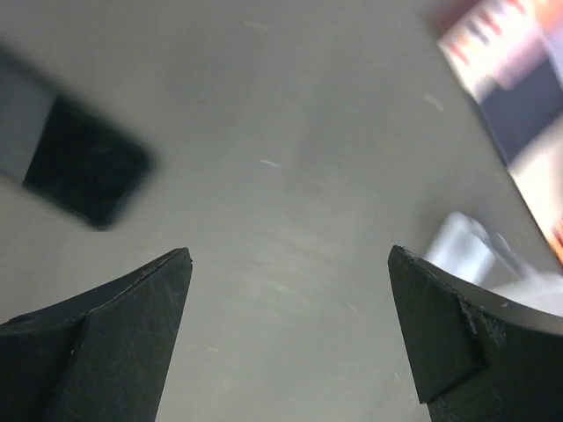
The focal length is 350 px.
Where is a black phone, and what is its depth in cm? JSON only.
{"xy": [62, 149], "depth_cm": 24.7}
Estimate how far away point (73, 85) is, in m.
0.248
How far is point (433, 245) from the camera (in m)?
0.350
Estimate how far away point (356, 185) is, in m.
0.316
